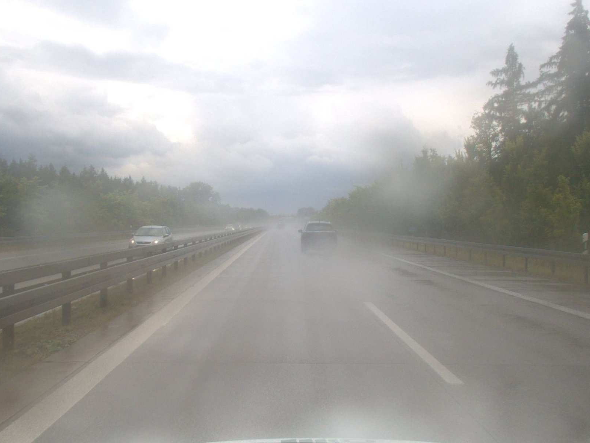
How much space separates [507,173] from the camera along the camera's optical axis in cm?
3007

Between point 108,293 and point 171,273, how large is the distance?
665 centimetres

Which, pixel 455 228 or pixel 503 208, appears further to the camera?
pixel 455 228

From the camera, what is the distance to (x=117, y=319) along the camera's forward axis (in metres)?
9.48

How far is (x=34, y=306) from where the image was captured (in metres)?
7.31

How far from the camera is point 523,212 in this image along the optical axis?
2807 cm

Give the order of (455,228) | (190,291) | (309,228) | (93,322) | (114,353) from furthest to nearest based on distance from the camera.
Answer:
(455,228) > (309,228) > (190,291) > (93,322) > (114,353)

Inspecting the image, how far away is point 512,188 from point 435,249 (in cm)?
1203

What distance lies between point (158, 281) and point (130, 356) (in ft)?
29.0

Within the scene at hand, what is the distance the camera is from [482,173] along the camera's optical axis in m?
36.3

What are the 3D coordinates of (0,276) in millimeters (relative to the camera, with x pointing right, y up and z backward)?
(-3312, -593, -6722)

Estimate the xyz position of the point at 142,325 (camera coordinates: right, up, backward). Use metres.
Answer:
(-2.07, -1.34, -8.10)

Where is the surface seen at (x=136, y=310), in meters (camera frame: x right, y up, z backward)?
(-2.82, -1.51, -10.64)

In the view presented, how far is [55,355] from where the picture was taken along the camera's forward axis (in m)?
6.86

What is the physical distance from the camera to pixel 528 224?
2803 centimetres

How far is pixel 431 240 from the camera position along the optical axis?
41437 millimetres

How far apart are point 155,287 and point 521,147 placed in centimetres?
2189

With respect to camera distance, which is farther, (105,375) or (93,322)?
(93,322)

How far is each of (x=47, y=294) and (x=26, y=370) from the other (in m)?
1.66

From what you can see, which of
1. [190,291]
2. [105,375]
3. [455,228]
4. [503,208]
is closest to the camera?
[105,375]

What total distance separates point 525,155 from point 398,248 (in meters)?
13.7

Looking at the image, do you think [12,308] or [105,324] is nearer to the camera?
[12,308]

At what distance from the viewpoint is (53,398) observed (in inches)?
204
